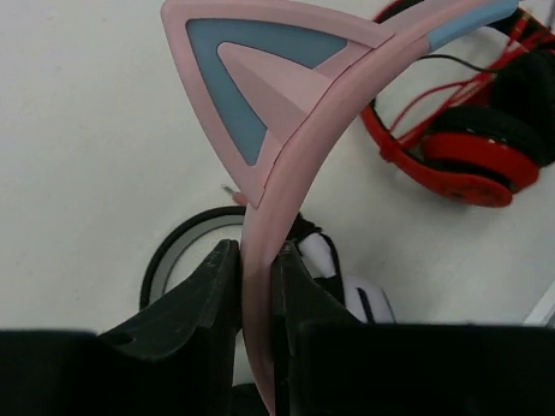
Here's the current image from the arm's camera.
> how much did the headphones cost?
can't tell from the photo
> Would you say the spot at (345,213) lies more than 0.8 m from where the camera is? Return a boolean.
False
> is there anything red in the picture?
yes, there is
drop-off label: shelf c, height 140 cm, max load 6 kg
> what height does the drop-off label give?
the label gives a height of 140 cm.
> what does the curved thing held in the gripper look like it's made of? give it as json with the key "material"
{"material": "plastic"}
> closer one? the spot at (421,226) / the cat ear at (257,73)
When the spot at (421,226) and the cat ear at (257,73) are compared by distance to the camera, the closer is the cat ear at (257,73).
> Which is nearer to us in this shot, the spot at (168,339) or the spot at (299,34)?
Depth-wise, of the spot at (168,339) and the spot at (299,34), the nearer is the spot at (168,339).
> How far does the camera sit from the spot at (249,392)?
From the look of it, the spot at (249,392) is 0.304 m from the camera.
